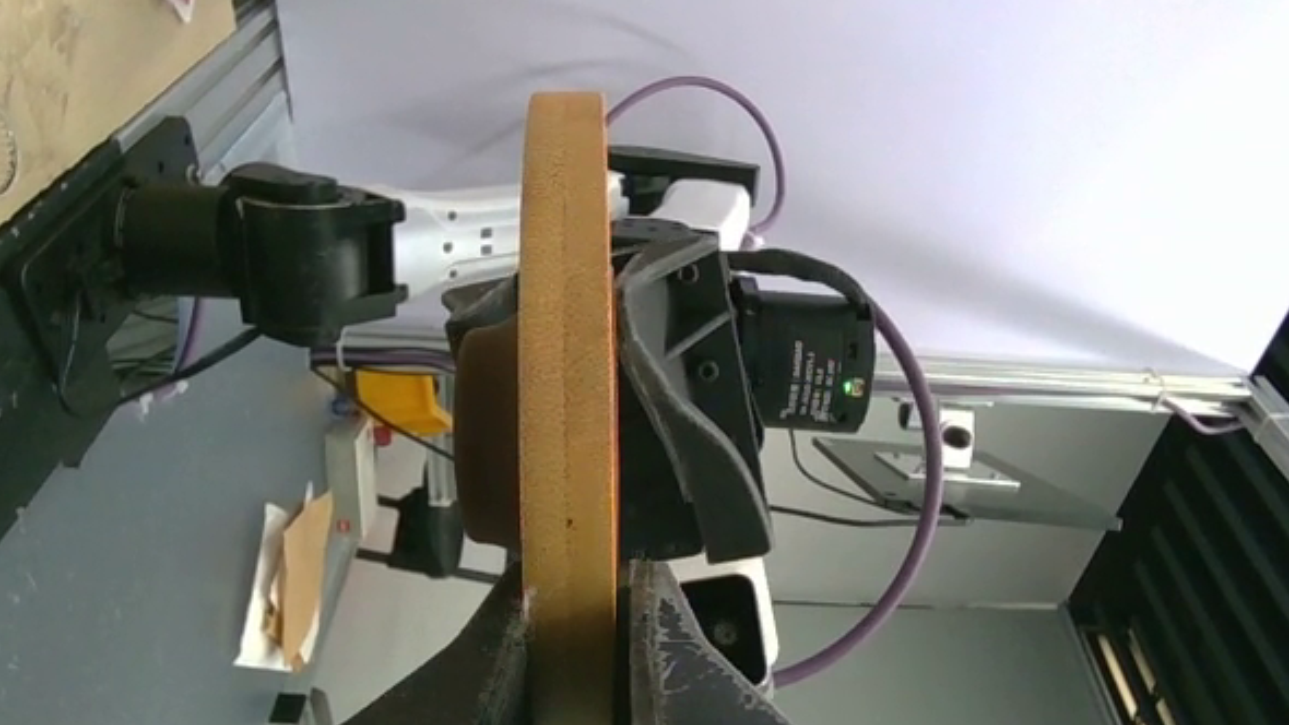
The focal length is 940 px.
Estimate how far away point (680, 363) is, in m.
0.265
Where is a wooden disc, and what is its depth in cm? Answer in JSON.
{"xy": [566, 431], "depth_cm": 11.4}
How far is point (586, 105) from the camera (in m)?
0.130
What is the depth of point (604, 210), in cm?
12.2
